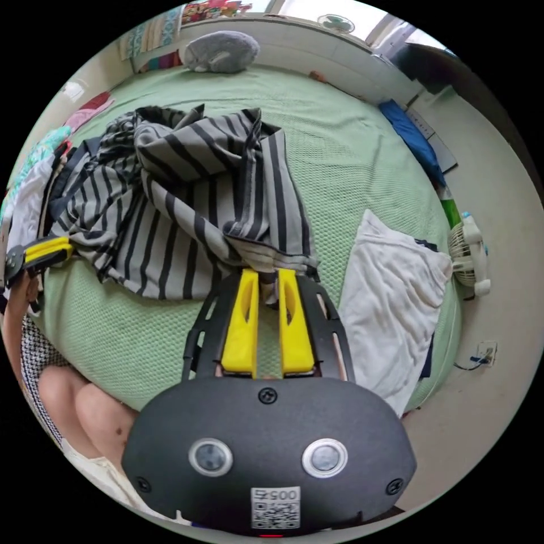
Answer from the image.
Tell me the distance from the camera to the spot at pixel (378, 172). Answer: about 11.1 in
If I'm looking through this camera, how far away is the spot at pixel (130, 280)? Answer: about 5.9 in
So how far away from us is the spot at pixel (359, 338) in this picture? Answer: about 7.0 in
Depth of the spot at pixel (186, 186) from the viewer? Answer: about 6.8 in
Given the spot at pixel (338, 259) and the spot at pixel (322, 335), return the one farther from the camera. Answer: the spot at pixel (338, 259)
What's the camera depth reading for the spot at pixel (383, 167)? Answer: about 11.6 in
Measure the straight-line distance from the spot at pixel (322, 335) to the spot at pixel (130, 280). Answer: about 8.7 in
